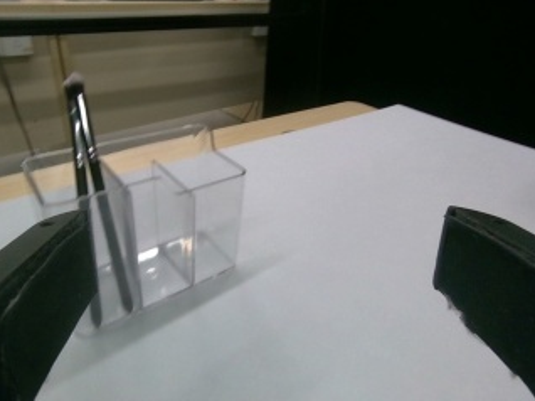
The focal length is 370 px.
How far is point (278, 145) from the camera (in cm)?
50.0
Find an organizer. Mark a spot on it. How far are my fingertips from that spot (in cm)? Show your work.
Where the fingertips would meet: pixel (260, 223), depth ≈ 11.4 cm
Organizer: pixel (167, 203), depth ≈ 21.7 cm
Ahead = object depth - fingertip depth = 21.7 - 11.4 = 10.3 cm
Right of the fingertips ≈ -4.6 cm
Down from the fingertips ≈ -0.5 cm
Distance = sqrt(ahead^2 + right^2 + down^2) = sqrt(10.3^2 + (-4.6)^2 + (-0.5)^2) = 11.3 cm
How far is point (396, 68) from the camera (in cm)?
119.2
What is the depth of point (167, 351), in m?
0.226
